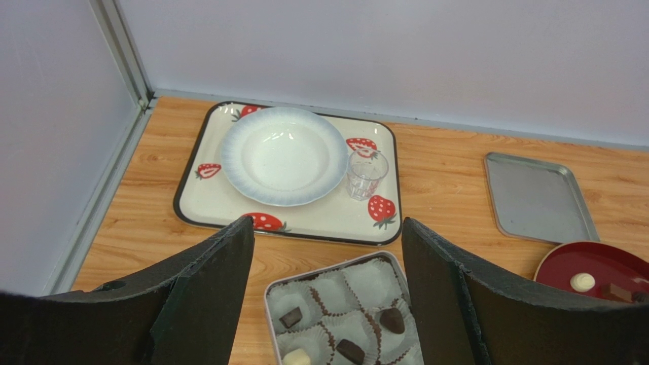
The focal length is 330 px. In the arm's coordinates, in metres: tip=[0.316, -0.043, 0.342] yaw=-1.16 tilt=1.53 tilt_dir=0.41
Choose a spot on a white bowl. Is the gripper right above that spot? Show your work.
White bowl: at (284, 154)
Going straight down, the gripper lands at: (291, 359)
Gap right in the image: about -0.038 m
Gap up in the image: about 0.314 m
Image right, in the arm's axes = (cos(yaw), sin(yaw)) = (cos(-1.16), sin(-1.16)) = (0.399, -0.917)
Image up, in the arm's axes = (-sin(yaw), cos(yaw)) = (0.917, 0.399)
Move = gap right * image right + gap up * image up = -0.038 * (0.399, -0.917) + 0.314 * (0.917, 0.399) = (0.273, 0.160) m
New position = tip + move = (0.316, -0.043) + (0.273, 0.160) = (0.589, 0.117) m
Distance to move = sqrt(0.273^2 + 0.160^2) = 0.316 m
Lined up (within 0.02 m)? 0.316 >= 0.02, so no
